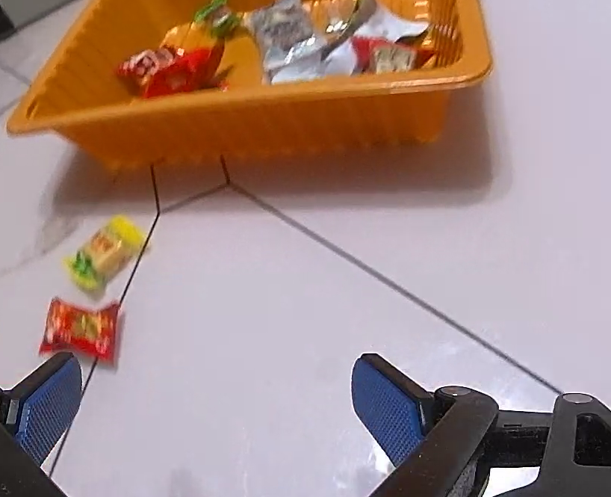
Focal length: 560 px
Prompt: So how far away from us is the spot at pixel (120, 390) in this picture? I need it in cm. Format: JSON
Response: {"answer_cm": 25.9}

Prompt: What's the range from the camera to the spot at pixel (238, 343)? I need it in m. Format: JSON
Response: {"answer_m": 0.259}

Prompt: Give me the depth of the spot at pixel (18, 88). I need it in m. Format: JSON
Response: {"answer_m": 0.471}

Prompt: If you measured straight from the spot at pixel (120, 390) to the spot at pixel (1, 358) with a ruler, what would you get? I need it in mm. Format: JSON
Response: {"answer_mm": 91}

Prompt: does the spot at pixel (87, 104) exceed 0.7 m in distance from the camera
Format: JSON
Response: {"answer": false}

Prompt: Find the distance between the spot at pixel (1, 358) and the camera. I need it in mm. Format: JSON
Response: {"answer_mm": 287}

